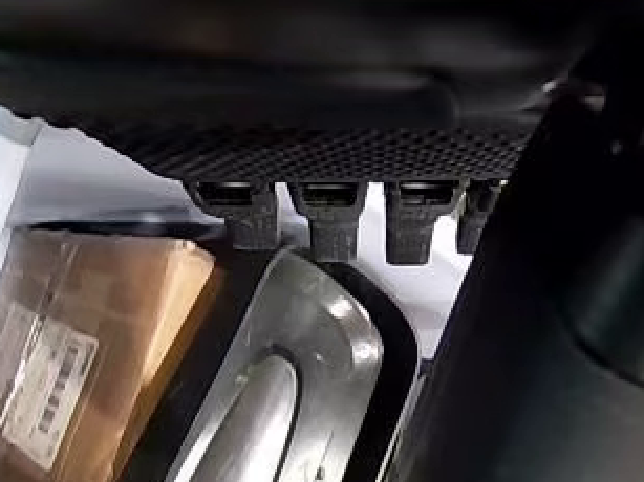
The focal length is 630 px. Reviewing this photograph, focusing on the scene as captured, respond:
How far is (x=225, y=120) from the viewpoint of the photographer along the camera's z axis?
0.242 ft

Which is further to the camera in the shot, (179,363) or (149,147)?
(179,363)

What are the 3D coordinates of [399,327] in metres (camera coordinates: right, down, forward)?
(0.051, 0.057, 0.407)

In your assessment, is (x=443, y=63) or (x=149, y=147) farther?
(x=149, y=147)

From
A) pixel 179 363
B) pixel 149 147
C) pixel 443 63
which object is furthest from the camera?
pixel 179 363

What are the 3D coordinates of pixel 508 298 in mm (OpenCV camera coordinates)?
(22, 7, 74)

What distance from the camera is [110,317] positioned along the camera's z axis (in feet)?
1.219

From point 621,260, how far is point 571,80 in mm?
19

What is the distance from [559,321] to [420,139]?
0.030 metres

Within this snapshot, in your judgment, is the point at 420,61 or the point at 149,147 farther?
the point at 149,147

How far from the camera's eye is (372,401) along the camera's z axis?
39.7 centimetres

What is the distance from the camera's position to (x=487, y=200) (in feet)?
0.401

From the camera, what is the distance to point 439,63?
5.9 cm

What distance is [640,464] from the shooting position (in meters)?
0.067

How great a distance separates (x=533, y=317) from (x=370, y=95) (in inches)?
1.20

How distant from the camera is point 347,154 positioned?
9.0 centimetres

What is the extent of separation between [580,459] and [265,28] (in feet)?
0.187

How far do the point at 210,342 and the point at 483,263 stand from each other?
0.265 m

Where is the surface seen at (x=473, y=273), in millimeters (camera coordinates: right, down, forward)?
(20, 4, 82)

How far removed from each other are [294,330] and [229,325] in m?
0.039

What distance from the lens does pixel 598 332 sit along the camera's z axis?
0.065 meters

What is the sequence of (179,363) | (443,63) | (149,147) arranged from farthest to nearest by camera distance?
(179,363), (149,147), (443,63)

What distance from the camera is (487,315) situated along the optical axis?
0.077m
